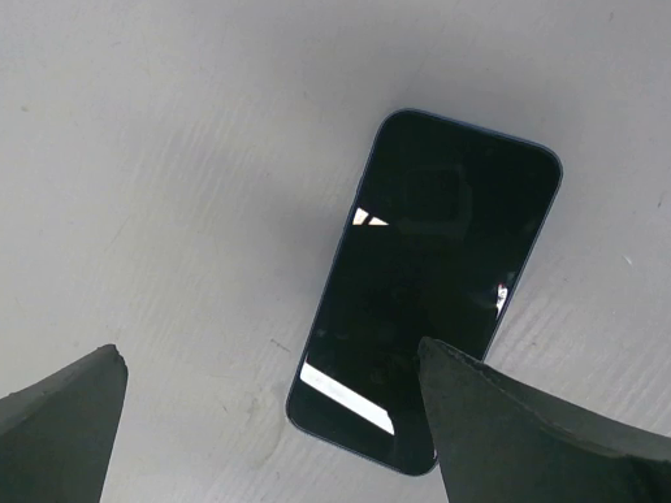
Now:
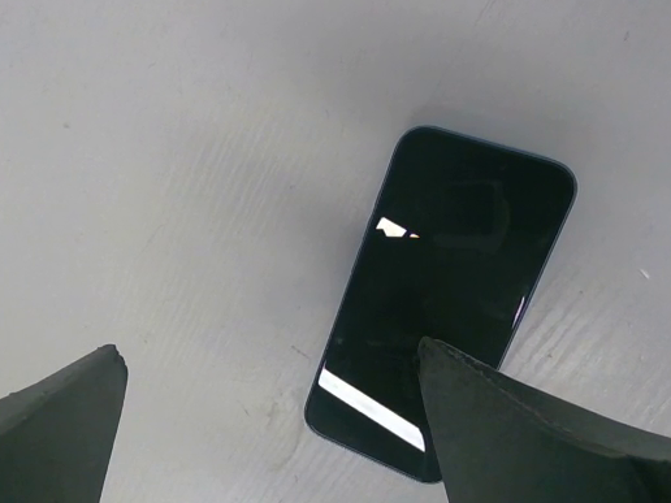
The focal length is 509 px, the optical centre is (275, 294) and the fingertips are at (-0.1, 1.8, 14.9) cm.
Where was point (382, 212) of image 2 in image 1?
[364, 200]
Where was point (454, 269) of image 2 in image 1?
[438, 258]
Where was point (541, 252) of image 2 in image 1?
[527, 239]
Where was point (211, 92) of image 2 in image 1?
[181, 74]
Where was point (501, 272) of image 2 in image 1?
[486, 260]
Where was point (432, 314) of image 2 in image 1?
[417, 306]
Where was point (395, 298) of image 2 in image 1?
[378, 289]
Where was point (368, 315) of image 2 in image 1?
[351, 306]
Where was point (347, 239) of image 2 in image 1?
[327, 229]
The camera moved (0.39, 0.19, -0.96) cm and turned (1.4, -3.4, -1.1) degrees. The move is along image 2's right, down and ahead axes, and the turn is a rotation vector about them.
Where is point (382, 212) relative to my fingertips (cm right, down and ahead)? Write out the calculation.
In image 1: (364, 200)
Lens distortion: small
With the camera's turn undone = (364, 200) rotated by (-1.4, 3.4, 1.1) degrees = (397, 214)
Shift in x = 397 - 382 = 15 px
Pixels from centre = 397 - 275 = 122 px
Depth = (focal length × move right - pixels from centre × move ahead) / shift = (509 × 0.39 - 122 × (-0.96)) / 15 = (198.51 - (-117.12)) / 15 = 315.63 / 15 = 21.0 cm
Right of the camera = (x - centre x) × depth / focal length = (382 - 275) × 21.0 / 509 = 4.4 cm
Down from the camera = (y - centre y) × depth / focal length = (212 - 294) × 21.0 / 509 = -3.4 cm
From the fingertips = (right, down, depth) - fingertips = (4.4, -3.4, 21.0) - (-0.1, 1.8, 14.9) = (4.5, -5.2, 6.1) cm
Would closing now pinch that exact spot? no
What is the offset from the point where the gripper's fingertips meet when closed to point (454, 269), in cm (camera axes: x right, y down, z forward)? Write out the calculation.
In image 1: (438, 258)
Lens distortion: small
With the camera's turn undone = (438, 258) rotated by (-1.4, 3.4, 1.1) degrees = (472, 273)
Shift in x = 472 - 454 = 18 px
Pixels from centre = 472 - 275 = 197 px
Depth = (focal length × move right - pixels from centre × move ahead) / shift = (509 × 0.39 - 197 × (-0.96)) / 18 = (198.51 - (-189.12)) / 18 = 387.63 / 18 = 21.5 cm
Right of the camera = (x - centre x) × depth / focal length = (454 - 275) × 21.5 / 509 = 7.6 cm
Down from the camera = (y - centre y) × depth / focal length = (269 - 294) × 21.5 / 509 = -1.1 cm
From the fingertips = (right, down, depth) - fingertips = (7.6, -1.1, 21.5) - (-0.1, 1.8, 14.9) = (7.7, -2.9, 6.6) cm
Would closing now pinch that exact spot? no
